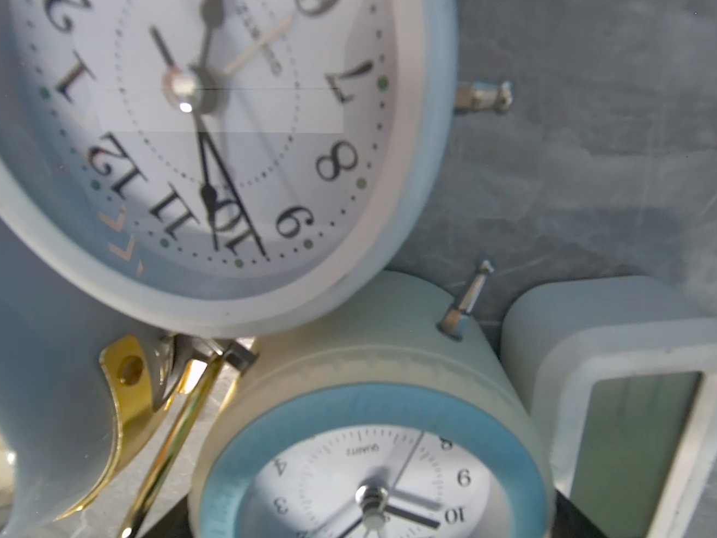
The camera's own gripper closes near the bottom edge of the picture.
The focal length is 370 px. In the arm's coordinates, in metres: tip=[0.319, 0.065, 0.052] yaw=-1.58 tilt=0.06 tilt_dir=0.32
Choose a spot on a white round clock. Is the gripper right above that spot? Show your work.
White round clock: pixel (200, 135)
Spot straight below the gripper: (375, 508)
Offset right in the picture: about -0.032 m
Offset up in the picture: about 0.084 m
Picture right, in the arm's axes = (cos(yaw), sin(yaw)) = (cos(-1.58), sin(-1.58)) = (-0.009, -1.000)
Picture up, in the arm's axes = (-sin(yaw), cos(yaw)) = (1.000, -0.009)
Move = offset right * picture right + offset up * picture up = -0.032 * (-0.009, -1.000) + 0.084 * (1.000, -0.009) = (0.084, 0.031) m
New position = tip + move = (0.319, 0.065) + (0.084, 0.031) = (0.403, 0.096) m
Length of the move = sqrt(0.084^2 + 0.031^2) = 0.090 m
Lined up (within 0.02 m)? 0.090 >= 0.02, so no
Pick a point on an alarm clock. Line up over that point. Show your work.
Alarm clock: pixel (15, 383)
Spot straight below the gripper: (375, 508)
Offset right in the picture: about -0.070 m
Offset up in the picture: about 0.042 m
Picture right, in the arm's axes = (cos(yaw), sin(yaw)) = (cos(-1.58), sin(-1.58)) = (-0.009, -1.000)
Picture up, in the arm's axes = (-sin(yaw), cos(yaw)) = (1.000, -0.009)
Move = offset right * picture right + offset up * picture up = -0.070 * (-0.009, -1.000) + 0.042 * (1.000, -0.009) = (0.043, 0.070) m
New position = tip + move = (0.319, 0.065) + (0.043, 0.070) = (0.362, 0.135) m
Length of the move = sqrt(0.043^2 + 0.070^2) = 0.082 m
Lined up to begin with (within 0.02 m)? 0.082 >= 0.02, so no
